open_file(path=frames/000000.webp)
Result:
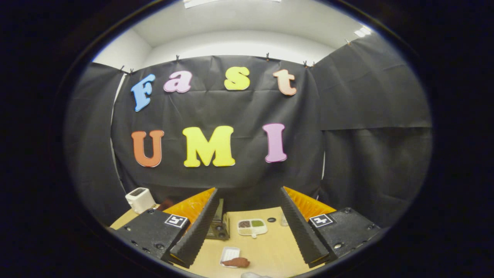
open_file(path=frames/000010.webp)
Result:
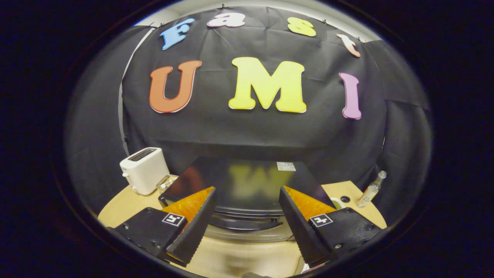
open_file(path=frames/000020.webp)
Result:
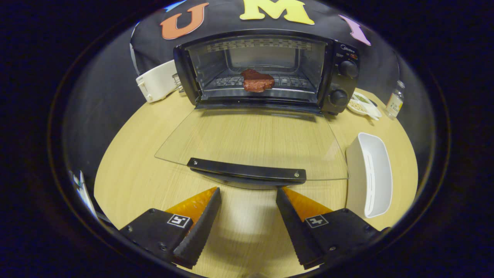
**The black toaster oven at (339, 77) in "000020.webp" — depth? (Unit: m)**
Approximately 0.150 metres.

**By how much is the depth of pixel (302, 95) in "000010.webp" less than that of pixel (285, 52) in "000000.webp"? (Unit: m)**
0.372 metres.

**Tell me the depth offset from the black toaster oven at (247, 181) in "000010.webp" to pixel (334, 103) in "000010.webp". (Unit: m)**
Approximately 0.251 metres.

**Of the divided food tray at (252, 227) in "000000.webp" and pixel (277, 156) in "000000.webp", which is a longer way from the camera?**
Pixel (277, 156) in "000000.webp".

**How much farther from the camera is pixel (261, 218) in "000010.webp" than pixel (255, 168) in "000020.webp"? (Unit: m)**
0.032 metres.

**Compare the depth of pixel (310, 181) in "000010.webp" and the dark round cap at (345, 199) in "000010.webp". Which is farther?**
The dark round cap at (345, 199) in "000010.webp".

